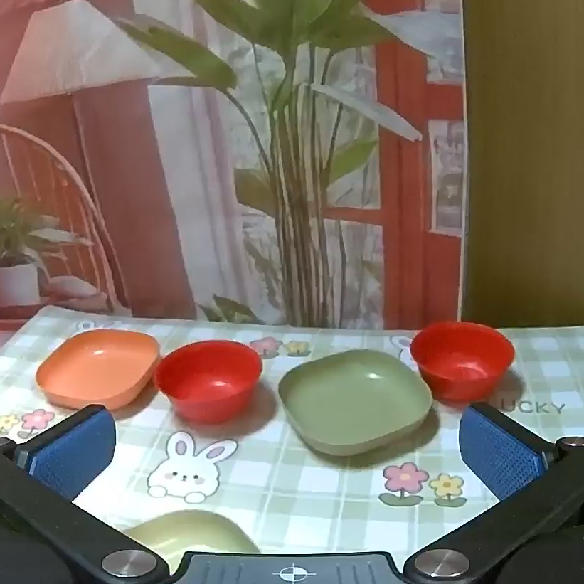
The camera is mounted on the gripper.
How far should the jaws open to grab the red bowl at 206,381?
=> 4.4 inches.
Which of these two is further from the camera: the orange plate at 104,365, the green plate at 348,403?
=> The orange plate.
